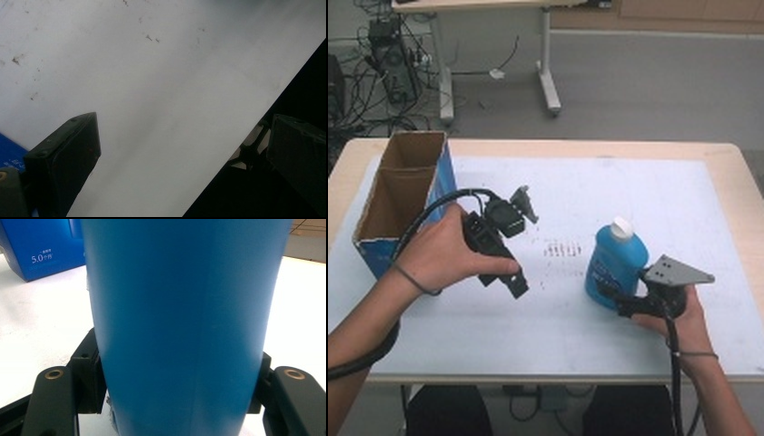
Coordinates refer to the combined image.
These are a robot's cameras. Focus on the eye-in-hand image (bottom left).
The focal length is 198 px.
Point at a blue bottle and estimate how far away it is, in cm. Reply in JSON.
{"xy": [186, 309], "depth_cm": 4.5}
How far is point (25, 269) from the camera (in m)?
0.362
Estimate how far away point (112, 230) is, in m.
0.043
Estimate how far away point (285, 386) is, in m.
0.062
